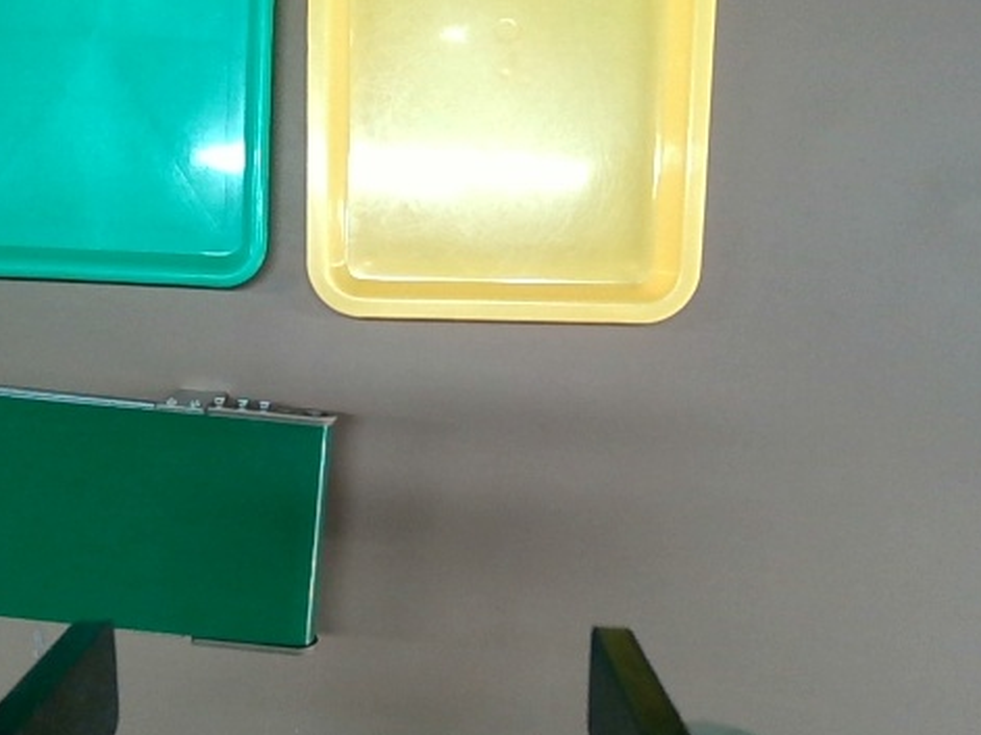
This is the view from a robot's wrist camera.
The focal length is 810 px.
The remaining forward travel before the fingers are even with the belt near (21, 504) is 35.3 cm.
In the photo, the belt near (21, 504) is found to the left of the gripper.
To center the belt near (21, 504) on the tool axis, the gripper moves 24.1 cm left and 8.0 cm down.
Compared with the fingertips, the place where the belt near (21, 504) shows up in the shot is higher.
